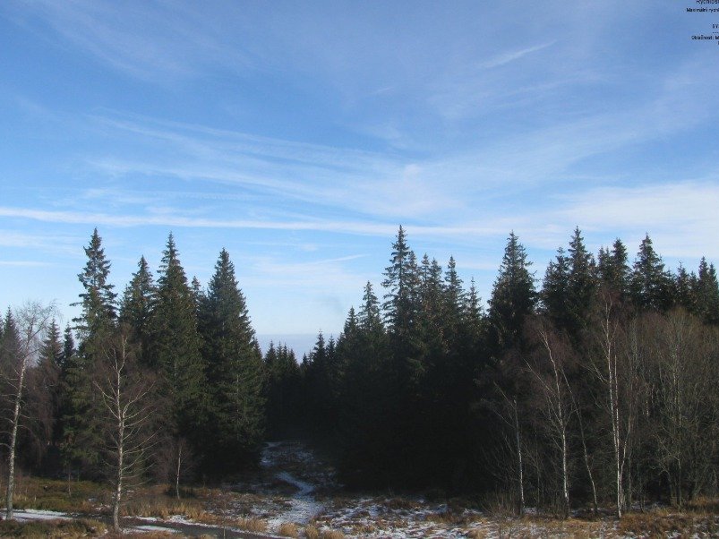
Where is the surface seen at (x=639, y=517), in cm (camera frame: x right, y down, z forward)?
(1330, 1180, 2608)

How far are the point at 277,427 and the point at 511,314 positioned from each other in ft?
170

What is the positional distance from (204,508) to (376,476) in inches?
549

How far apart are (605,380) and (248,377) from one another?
3355 cm

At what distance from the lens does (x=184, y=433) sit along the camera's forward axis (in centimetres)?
4805

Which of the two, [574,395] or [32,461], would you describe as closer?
[574,395]

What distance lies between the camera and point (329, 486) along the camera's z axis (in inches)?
1877

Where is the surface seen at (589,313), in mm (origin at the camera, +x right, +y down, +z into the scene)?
(13516, 2613, 32315)

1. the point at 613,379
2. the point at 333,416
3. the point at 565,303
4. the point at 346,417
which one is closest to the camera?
the point at 613,379

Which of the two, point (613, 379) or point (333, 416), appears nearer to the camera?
point (613, 379)

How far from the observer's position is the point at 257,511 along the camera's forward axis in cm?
3667

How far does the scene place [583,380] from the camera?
3131 centimetres

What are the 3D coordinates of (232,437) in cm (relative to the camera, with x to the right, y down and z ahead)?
(-1116, 1477, 4872)

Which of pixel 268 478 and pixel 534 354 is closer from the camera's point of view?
pixel 534 354

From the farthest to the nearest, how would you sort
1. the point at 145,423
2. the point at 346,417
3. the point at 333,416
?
the point at 333,416 → the point at 346,417 → the point at 145,423

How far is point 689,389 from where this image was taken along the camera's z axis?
29.2m

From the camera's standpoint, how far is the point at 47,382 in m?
46.2

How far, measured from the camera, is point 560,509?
2849cm

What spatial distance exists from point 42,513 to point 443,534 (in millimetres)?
24916

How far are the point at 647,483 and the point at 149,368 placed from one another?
3829 cm

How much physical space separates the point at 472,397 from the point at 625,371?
1313 centimetres

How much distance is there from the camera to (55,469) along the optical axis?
172 feet

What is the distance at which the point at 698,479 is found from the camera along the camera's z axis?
28685mm
